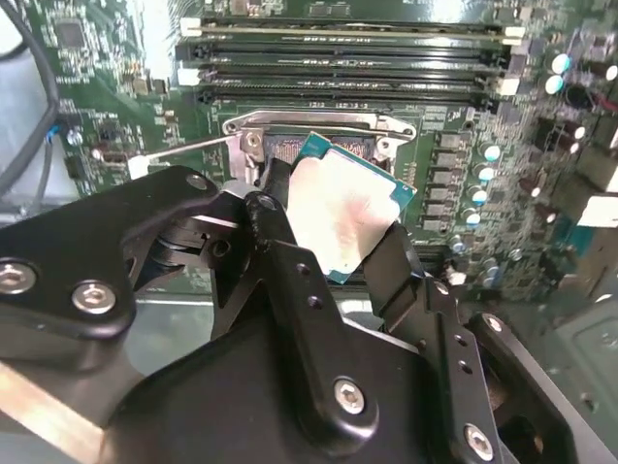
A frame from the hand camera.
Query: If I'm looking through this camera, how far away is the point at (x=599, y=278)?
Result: Roughly 219 millimetres
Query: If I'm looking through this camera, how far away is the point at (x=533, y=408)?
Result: Roughly 92 millimetres
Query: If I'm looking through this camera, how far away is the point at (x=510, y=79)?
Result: Roughly 173 millimetres
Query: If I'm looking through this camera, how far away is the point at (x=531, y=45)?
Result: Roughly 181 millimetres
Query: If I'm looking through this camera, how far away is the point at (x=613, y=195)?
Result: Roughly 193 millimetres
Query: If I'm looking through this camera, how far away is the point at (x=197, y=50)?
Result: Roughly 172 millimetres
